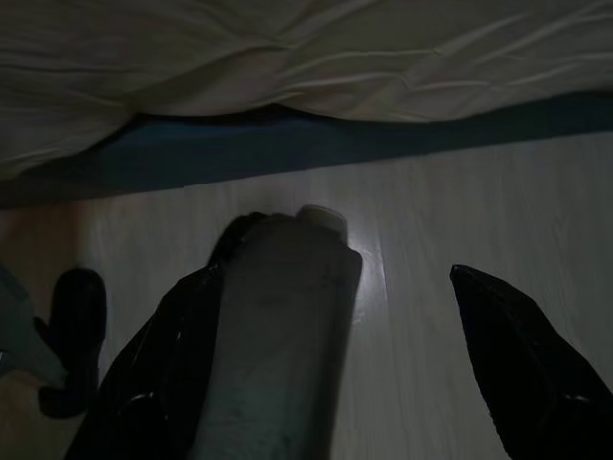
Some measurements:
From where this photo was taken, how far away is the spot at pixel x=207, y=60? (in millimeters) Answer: 236 millimetres.
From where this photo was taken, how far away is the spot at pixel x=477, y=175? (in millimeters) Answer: 586 millimetres.
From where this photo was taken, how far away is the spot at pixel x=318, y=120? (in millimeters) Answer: 360 millimetres.
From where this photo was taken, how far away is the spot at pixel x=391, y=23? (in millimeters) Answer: 221 millimetres.
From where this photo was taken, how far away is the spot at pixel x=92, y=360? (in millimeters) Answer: 526 millimetres.
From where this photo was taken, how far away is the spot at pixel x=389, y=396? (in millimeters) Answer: 553 millimetres.
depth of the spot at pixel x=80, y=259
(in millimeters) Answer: 550 millimetres.
